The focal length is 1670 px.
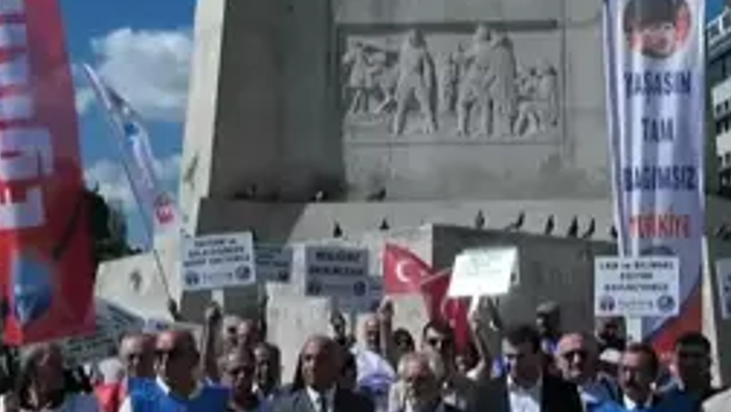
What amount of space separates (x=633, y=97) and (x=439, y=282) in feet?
11.6

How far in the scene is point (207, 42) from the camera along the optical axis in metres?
23.3

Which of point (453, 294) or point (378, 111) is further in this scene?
point (378, 111)

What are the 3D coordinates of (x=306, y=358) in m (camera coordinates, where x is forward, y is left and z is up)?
(7.89, 0.28, -0.72)

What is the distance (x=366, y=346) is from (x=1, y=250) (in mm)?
3752

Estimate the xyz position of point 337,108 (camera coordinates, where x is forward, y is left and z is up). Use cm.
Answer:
(2288, 37, 132)

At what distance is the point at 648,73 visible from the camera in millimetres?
12216

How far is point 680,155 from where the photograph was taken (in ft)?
39.5

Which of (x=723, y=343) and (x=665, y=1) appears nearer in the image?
(x=665, y=1)

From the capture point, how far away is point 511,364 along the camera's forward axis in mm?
8451

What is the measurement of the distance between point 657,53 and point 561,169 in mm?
10267

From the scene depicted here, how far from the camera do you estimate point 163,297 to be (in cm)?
2165

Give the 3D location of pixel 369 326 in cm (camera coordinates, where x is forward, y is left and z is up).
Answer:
(1233, -3, -89)

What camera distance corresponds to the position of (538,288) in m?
19.3

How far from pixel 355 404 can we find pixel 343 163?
14782 millimetres

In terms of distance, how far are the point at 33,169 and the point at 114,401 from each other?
1.36 metres

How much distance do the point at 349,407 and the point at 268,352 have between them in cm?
107

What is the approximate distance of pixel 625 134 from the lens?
12.3 meters

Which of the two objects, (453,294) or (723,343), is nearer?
(453,294)

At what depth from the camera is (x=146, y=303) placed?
72.5 ft

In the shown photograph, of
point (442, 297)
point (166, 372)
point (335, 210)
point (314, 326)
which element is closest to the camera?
point (166, 372)

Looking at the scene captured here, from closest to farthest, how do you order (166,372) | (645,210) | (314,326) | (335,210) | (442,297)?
1. (166,372)
2. (645,210)
3. (442,297)
4. (314,326)
5. (335,210)
